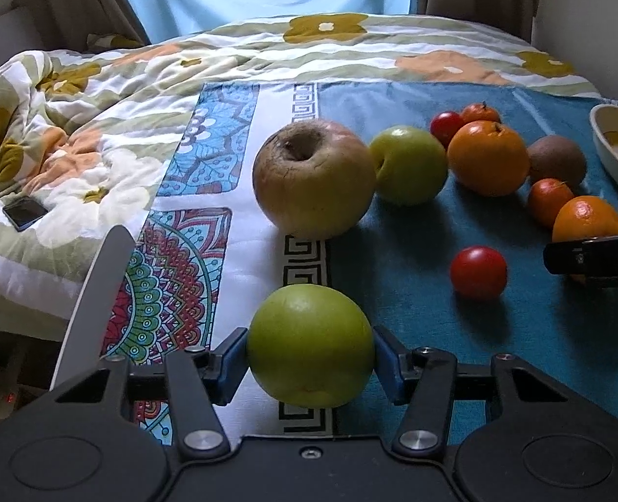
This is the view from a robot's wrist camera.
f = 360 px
### Compare the depth of the point at x=235, y=429 and the point at x=134, y=114. Which is farther? Tell me briefly.
The point at x=134, y=114 is further away.

### Looking at this photo, what's the depth of the point at x=136, y=382? Tell me briefly.
I'd say 9.1 cm.

### Find the distance between the point at x=582, y=95 and the camera. Tell me briefly.
The depth is 68.8 cm.

### What's the distance to the point at x=52, y=13 from the camera position? Tell me briefly.
About 104.1 cm from the camera.

### Which is farther from the spot the photo was taken from, the point at x=283, y=388 or the point at x=510, y=115? Tell me briefly.
the point at x=510, y=115

### What is the Euclidean distance between the point at x=510, y=115 and the point at x=283, y=388? Tell me briefly.
Best guess: 35.4 cm.

